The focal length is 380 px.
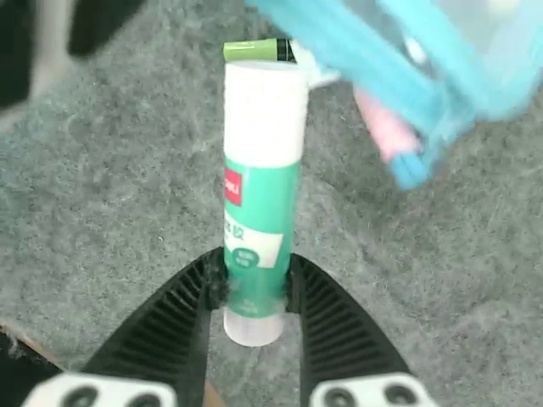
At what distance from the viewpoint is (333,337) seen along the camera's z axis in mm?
95

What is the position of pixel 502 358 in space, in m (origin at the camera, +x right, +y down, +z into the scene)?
(0.153, 0.104, 0.251)

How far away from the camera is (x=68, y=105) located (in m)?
0.200

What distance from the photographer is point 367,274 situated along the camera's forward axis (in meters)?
0.231

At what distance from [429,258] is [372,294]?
40 mm

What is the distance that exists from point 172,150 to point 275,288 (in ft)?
0.367

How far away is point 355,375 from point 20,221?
208 mm

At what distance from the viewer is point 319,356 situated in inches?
3.52

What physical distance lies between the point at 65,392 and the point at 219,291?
5.1 cm

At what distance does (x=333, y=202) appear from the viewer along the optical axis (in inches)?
8.59

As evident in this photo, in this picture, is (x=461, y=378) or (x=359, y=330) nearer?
(x=359, y=330)

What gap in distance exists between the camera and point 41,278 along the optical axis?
0.227 metres

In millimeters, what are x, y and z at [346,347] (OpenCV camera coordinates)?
(19, 35, 91)

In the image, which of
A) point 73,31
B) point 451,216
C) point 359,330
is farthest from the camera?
point 451,216

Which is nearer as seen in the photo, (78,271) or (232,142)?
(232,142)

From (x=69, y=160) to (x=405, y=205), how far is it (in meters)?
0.187

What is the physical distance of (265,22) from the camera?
19.2 centimetres

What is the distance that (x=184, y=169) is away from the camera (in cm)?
21.1

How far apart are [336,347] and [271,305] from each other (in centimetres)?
4.1

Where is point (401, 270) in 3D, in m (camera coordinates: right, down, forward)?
(0.081, 0.043, 0.231)

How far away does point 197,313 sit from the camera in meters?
0.102

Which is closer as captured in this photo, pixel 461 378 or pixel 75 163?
pixel 75 163

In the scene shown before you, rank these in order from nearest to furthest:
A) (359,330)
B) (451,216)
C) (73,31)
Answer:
1. (359,330)
2. (73,31)
3. (451,216)
